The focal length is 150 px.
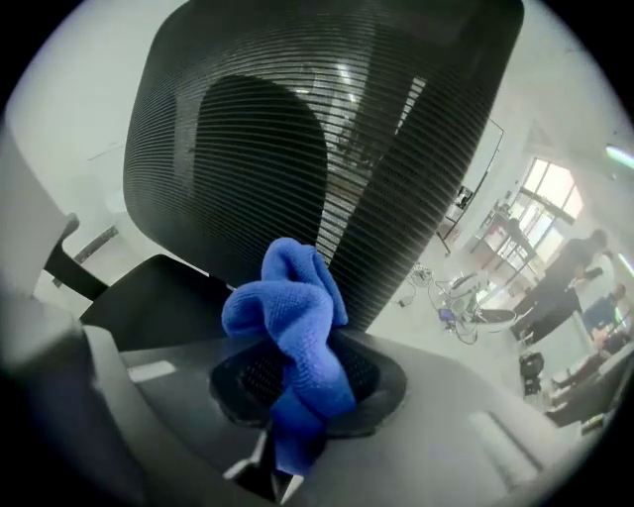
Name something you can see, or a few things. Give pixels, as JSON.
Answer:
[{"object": "crumpled blue microfibre cloth", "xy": [290, 316]}]

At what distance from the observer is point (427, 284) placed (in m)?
1.116

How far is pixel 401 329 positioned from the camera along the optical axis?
0.820 m

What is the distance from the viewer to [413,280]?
3.580ft

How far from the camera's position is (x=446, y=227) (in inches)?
71.01

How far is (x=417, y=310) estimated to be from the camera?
926 millimetres

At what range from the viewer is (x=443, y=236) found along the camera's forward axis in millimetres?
1838
